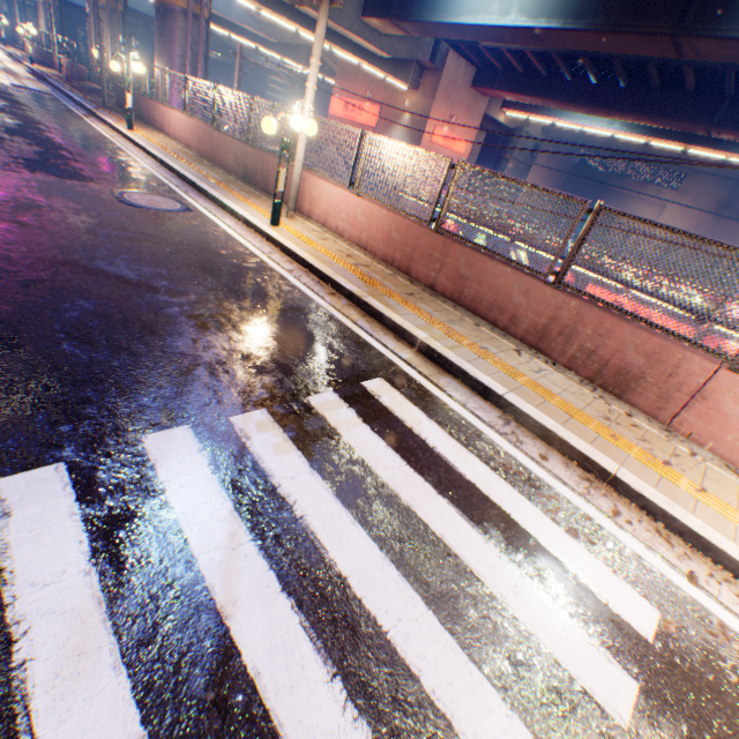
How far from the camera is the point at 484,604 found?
2.43 metres

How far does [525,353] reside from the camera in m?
5.95

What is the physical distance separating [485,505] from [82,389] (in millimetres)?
3478

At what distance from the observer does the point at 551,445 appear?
4176 millimetres

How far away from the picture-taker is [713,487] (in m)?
4.09

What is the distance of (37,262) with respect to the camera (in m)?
4.45

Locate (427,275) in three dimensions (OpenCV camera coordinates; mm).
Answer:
(1157, -1867, 7332)

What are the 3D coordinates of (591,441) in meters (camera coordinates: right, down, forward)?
(2.52, 0.82, 4.19)

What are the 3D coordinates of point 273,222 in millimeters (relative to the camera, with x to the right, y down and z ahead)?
(-2102, -3209, 8055)

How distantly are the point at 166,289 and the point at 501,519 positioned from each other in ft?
15.5

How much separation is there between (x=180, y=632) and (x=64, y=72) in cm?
4127

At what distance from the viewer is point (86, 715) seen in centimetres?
153

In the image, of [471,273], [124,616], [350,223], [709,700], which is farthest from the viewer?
[350,223]

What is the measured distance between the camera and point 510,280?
20.2 feet

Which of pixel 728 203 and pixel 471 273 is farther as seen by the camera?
pixel 728 203

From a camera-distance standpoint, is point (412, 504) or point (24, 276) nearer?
point (412, 504)

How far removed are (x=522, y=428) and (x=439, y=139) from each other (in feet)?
103

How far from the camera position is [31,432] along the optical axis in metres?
2.54

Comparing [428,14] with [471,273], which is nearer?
[471,273]

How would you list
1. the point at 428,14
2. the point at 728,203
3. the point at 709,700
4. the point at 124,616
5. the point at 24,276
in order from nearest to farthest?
the point at 124,616
the point at 709,700
the point at 24,276
the point at 428,14
the point at 728,203

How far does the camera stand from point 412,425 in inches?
151

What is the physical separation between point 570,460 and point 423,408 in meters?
1.70

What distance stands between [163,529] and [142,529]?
0.37ft
